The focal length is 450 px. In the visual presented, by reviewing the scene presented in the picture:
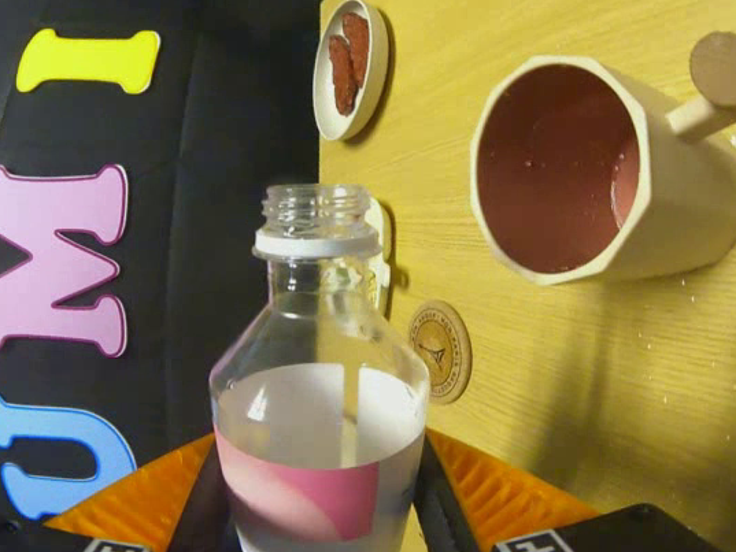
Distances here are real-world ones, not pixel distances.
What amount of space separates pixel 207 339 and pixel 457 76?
59.2 cm

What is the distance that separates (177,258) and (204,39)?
0.505m

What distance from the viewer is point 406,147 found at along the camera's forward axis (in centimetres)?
46.1

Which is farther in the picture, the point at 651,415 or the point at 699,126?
the point at 651,415

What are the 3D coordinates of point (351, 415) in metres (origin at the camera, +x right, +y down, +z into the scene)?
(-0.003, 0.038, 0.102)

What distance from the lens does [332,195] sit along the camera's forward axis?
10.7 centimetres

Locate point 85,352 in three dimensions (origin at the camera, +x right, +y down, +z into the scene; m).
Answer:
(-0.466, 0.154, 0.634)

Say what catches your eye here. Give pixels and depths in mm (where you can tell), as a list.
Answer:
- small dish (350, 70): 538 mm
- cup (603, 170)
- table (670, 403): 200 mm
- coaster (442, 349): 402 mm
- bottle (318, 403): 101 mm

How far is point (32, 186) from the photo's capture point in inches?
23.82

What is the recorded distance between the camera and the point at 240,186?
0.744 metres

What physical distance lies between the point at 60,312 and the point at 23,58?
59.1 cm

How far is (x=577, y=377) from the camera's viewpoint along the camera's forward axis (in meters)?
0.266

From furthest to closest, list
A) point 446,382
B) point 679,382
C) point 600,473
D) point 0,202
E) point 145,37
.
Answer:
1. point 145,37
2. point 0,202
3. point 446,382
4. point 600,473
5. point 679,382

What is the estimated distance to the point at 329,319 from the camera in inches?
4.32

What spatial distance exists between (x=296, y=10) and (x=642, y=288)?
0.931 meters

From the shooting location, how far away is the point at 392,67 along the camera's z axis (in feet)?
1.550

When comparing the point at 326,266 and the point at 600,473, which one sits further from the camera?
the point at 600,473

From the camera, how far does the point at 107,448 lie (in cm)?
63.5
